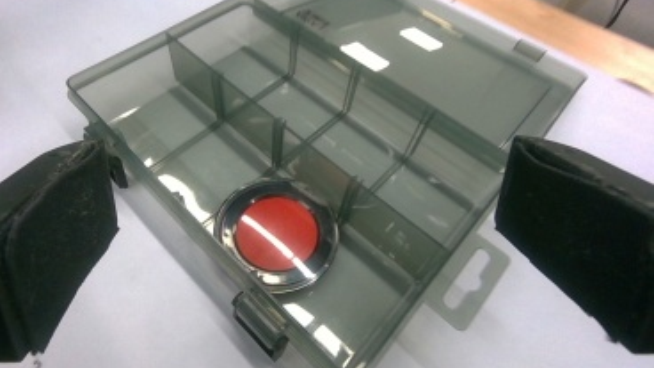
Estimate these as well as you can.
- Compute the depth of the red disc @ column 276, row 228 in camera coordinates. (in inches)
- About 7.6 in.
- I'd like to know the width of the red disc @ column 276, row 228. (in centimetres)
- About 4.1 cm.
